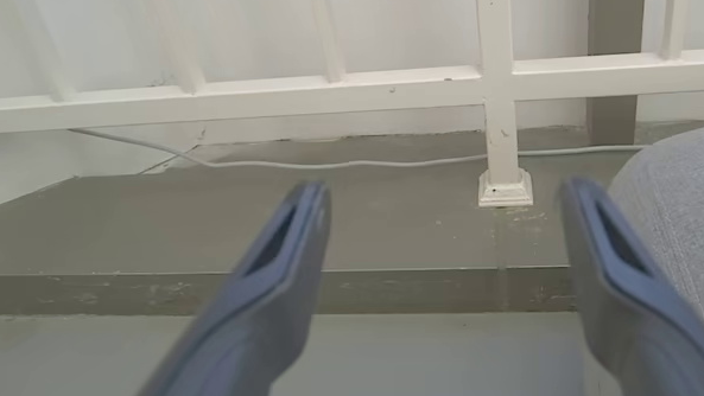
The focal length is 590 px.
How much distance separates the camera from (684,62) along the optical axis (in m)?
0.618

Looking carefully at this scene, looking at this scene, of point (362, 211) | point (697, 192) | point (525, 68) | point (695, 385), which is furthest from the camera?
point (362, 211)

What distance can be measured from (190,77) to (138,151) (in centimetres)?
33.1

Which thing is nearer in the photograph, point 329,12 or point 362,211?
point 329,12

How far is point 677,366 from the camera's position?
0.070 meters

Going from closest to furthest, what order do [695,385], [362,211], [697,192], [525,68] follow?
[695,385] < [697,192] < [525,68] < [362,211]

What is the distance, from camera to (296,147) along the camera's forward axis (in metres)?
1.014

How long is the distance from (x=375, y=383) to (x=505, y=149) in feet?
1.056

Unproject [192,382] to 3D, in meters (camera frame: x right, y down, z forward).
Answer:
(-0.019, 0.022, 0.074)

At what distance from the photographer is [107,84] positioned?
3.452 ft

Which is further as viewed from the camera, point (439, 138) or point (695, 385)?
point (439, 138)

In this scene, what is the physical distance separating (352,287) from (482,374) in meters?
0.186

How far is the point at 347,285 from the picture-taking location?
730 mm

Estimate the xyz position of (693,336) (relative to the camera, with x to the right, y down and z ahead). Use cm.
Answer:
(4.5, 1.8, 7.2)

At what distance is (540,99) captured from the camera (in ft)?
2.221

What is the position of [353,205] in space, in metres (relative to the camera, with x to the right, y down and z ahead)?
(0.004, 0.011, 0.833)

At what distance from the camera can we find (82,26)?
3.293 ft

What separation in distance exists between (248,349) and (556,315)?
668 mm

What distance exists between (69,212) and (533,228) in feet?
2.327

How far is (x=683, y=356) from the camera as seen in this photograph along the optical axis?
71 millimetres

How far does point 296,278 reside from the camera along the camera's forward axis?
0.089 m

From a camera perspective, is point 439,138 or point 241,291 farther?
point 439,138

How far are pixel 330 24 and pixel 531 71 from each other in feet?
0.813
